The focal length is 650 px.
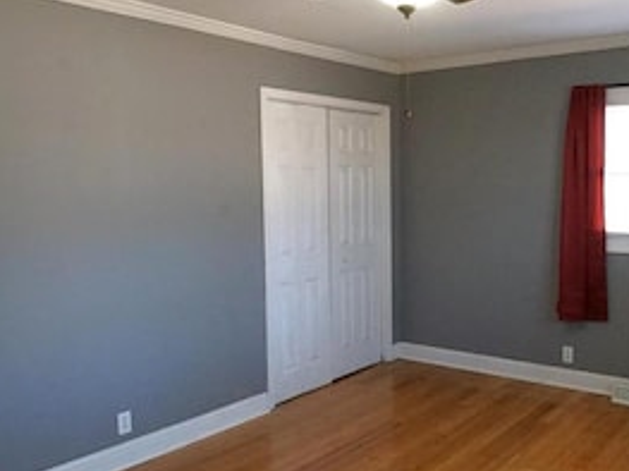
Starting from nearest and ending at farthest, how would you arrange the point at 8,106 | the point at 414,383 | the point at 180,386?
the point at 8,106
the point at 180,386
the point at 414,383

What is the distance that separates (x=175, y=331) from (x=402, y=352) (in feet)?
7.35

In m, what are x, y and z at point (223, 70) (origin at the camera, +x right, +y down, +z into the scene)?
(-0.52, -1.00, 4.09)

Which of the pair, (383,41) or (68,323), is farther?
(383,41)

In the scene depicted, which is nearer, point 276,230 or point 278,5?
point 278,5

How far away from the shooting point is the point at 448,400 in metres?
4.41

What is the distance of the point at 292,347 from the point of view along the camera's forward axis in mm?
4652

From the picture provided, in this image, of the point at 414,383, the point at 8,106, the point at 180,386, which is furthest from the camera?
the point at 414,383

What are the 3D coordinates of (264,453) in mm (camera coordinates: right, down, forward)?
(-253, 1223, 3756)

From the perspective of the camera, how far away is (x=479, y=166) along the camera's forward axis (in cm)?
492

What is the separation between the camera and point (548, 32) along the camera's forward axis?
4022mm

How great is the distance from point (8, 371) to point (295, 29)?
247cm

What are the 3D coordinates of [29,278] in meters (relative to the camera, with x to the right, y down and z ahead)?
(-1.32, 0.20, 3.37)

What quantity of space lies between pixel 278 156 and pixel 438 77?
1.56 m

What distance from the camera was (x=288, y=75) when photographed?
14.7ft

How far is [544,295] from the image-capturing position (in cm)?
463

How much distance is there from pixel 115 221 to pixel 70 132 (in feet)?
1.64

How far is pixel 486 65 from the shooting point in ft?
15.8

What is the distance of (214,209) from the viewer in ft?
13.4

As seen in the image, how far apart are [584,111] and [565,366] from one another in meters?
1.85

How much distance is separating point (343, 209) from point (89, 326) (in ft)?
6.82

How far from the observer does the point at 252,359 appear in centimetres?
434

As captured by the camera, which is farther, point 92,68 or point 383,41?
point 383,41
